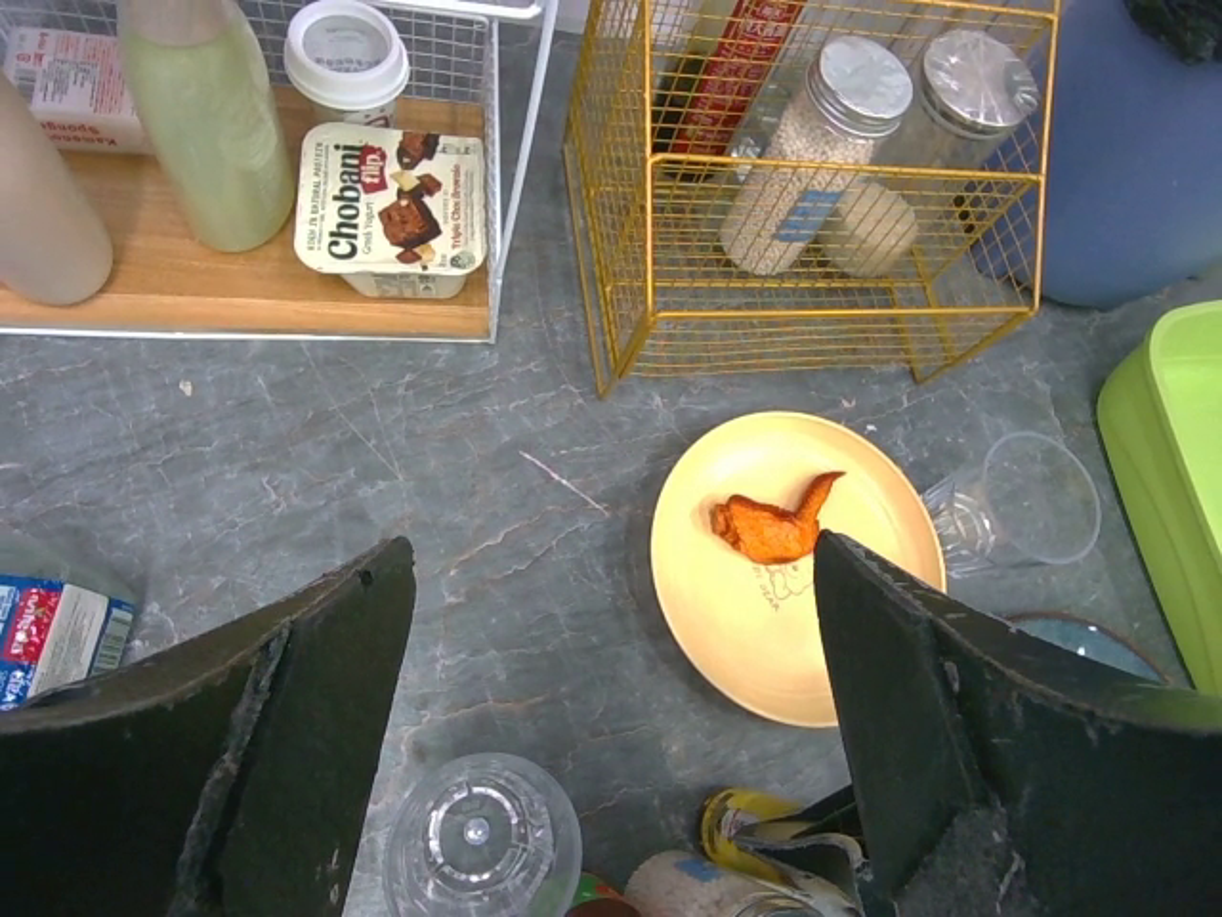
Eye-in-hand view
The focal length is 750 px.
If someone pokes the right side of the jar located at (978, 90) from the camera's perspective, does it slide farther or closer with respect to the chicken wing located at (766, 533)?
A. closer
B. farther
A.
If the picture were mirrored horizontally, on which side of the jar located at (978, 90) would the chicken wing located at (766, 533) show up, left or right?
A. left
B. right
B.
